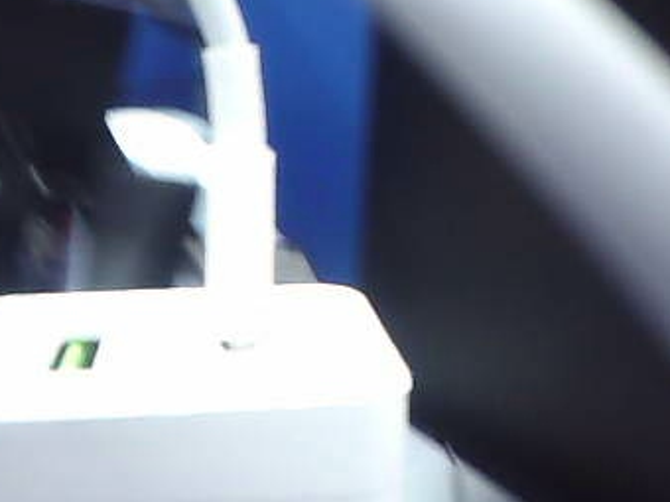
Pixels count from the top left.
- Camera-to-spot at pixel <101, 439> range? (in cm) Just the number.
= 7.3
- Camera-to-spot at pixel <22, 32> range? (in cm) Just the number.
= 18.8
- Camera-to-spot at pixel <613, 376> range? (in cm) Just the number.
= 47.1
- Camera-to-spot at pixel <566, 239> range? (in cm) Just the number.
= 46.1
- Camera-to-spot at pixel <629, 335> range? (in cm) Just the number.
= 45.5
